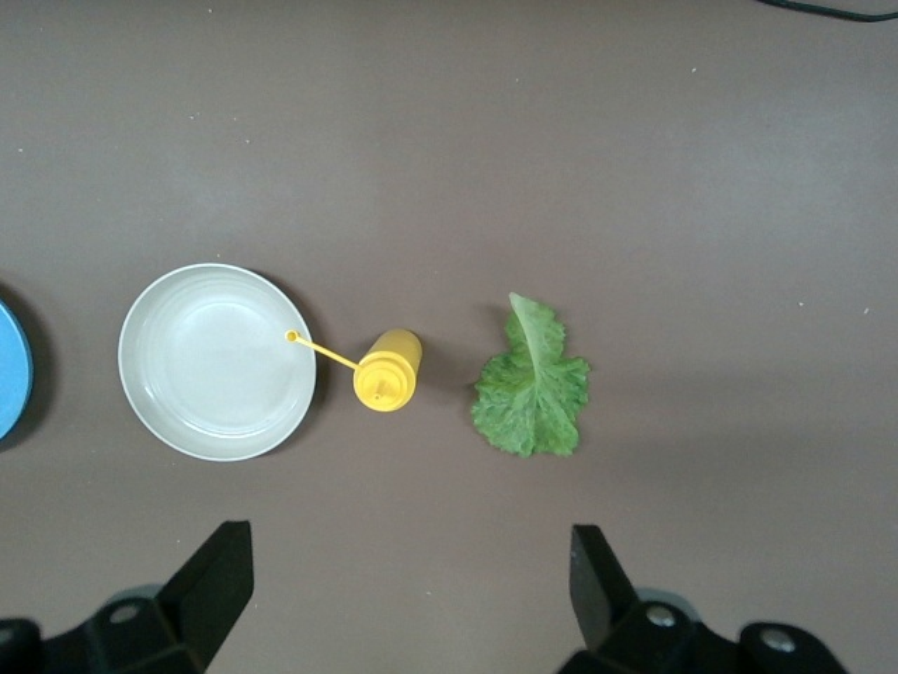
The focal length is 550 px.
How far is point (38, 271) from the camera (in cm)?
55.1
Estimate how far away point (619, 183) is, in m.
0.523
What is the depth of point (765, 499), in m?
0.561
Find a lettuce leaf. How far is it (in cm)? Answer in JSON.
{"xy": [533, 388], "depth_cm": 52.9}
